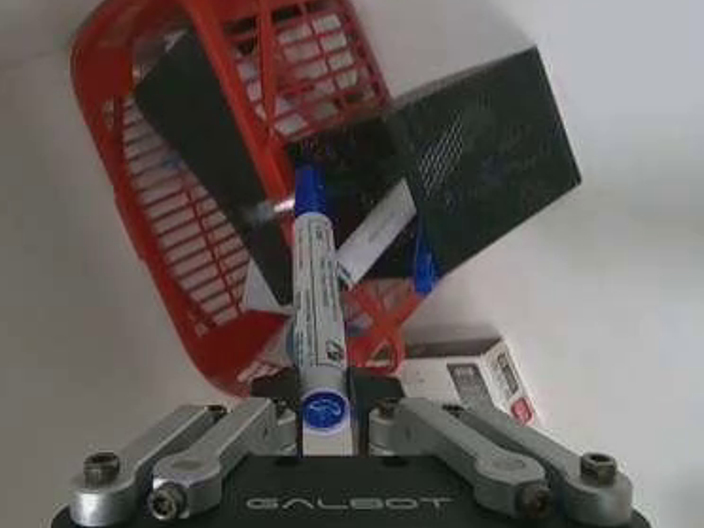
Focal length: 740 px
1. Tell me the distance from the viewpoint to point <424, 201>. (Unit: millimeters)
304 millimeters
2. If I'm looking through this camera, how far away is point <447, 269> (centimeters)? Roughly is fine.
31 centimeters
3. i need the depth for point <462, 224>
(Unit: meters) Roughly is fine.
0.32 meters
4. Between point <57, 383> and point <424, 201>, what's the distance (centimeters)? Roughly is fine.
29 centimeters
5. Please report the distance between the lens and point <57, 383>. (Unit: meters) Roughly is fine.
0.46 meters
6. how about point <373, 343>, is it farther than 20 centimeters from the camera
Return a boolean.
true
